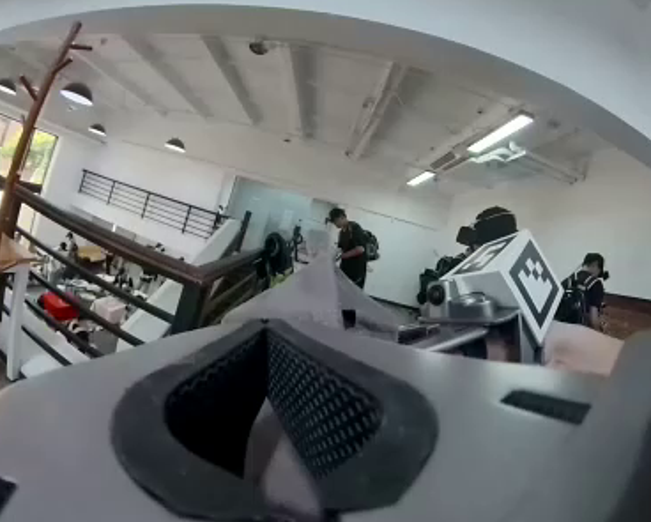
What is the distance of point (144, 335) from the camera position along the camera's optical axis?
2898 millimetres

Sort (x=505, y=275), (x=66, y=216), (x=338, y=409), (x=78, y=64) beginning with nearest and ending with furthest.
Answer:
1. (x=338, y=409)
2. (x=505, y=275)
3. (x=66, y=216)
4. (x=78, y=64)

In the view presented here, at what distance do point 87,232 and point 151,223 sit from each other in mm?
5939

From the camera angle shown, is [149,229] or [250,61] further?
[149,229]

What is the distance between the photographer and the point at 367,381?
8.1 cm

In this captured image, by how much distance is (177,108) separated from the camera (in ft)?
15.888

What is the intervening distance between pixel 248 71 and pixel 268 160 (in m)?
2.323

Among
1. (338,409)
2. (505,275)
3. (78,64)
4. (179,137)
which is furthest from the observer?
(179,137)

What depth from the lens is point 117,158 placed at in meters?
5.272

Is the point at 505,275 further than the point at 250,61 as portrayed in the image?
No

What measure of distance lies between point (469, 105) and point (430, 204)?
3162mm

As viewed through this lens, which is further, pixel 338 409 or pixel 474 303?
pixel 474 303

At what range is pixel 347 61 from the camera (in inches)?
116.91

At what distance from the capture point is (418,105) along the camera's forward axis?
3.661 m

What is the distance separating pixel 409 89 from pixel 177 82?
4.223m

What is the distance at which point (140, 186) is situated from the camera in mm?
5556

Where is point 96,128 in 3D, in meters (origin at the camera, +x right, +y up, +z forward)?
(-5.693, 3.065, 4.535)

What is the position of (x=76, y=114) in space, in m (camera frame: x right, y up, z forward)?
(-6.041, 3.301, 4.058)

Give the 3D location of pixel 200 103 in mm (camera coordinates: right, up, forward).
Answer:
(-2648, 3355, 4641)

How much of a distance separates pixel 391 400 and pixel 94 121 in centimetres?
808.8

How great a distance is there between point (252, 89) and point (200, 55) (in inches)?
46.36

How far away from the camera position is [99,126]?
4.637 meters

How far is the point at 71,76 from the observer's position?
315.7 cm
